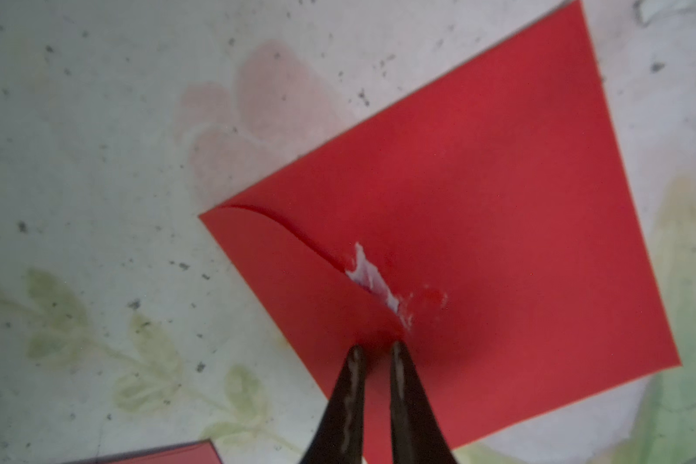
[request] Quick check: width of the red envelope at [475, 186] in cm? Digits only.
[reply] 11
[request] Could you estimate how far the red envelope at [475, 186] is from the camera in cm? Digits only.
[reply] 8
